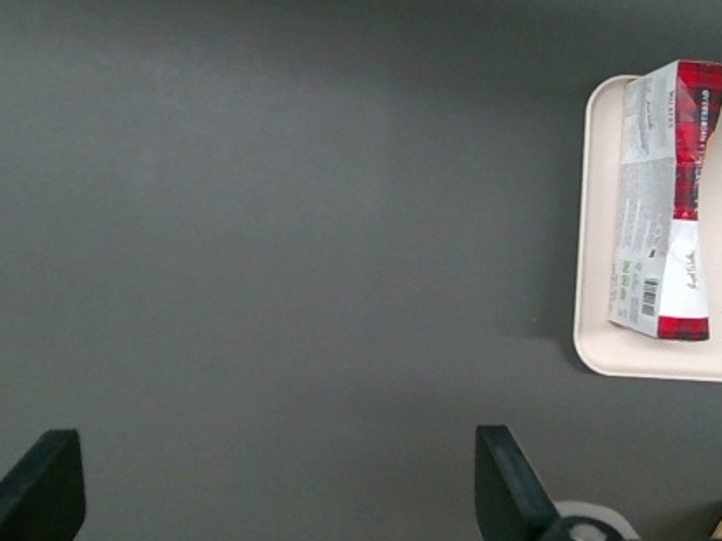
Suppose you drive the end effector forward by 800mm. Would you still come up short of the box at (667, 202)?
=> No
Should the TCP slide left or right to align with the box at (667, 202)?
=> Right.
